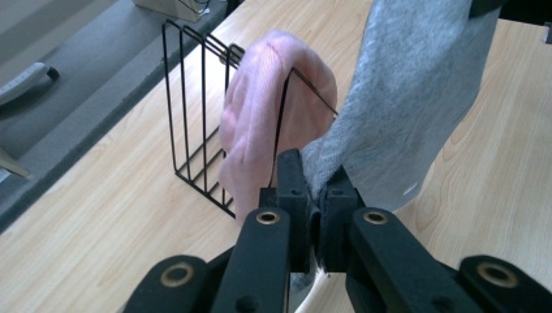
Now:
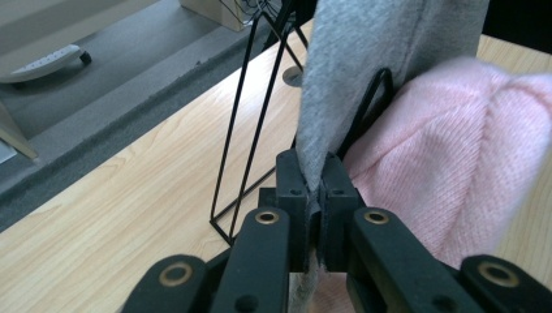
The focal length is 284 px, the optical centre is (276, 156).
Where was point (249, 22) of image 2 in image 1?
[204, 11]
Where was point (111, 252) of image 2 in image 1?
[108, 208]
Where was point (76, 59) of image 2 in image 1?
[43, 76]
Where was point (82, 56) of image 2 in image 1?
[49, 72]
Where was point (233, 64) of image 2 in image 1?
hidden
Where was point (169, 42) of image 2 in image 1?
[131, 43]
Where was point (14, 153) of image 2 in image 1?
[8, 174]
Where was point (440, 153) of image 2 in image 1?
[249, 83]
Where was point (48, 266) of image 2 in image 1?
[66, 226]
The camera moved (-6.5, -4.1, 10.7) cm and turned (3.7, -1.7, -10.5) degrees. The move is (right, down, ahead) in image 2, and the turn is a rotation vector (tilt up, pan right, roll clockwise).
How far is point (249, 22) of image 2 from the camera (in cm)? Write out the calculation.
In image 1: (204, 11)
Lens distortion: small
Corrected for the turn = (204, 11) rotated by (-3.7, 1.7, 10.5) degrees = (240, 25)
Disparity in x = 240 - 249 = -9 px, too small to triangulate
Depth ≈ 159.4 cm
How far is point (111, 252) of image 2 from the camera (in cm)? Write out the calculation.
In image 1: (108, 208)
Lens distortion: small
Corrected for the turn = (108, 208) rotated by (-3.7, 1.7, 10.5) degrees = (109, 195)
Disparity in y = 195 - 252 = -57 px
Pixels from centre = 195 - 156 = 39 px
Depth = (focal length · move down - pixels from centre · move ahead) / disparity = (284 · (-4.1) - 39 · 10.7) / (-57) = (-1164.4 - 417.3) / (-57) = -1581.7 / (-57) = 27.7 cm
